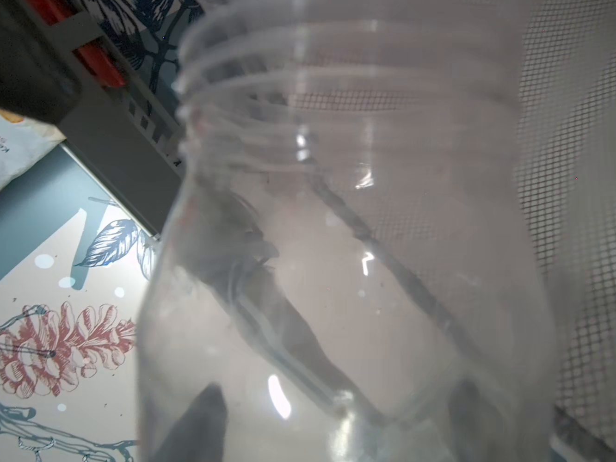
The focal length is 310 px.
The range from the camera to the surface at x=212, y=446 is 7 centimetres.
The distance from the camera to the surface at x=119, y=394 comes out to 44 centimetres.
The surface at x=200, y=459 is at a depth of 7 centimetres.
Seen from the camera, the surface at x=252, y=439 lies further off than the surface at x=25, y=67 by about 16 centimetres.
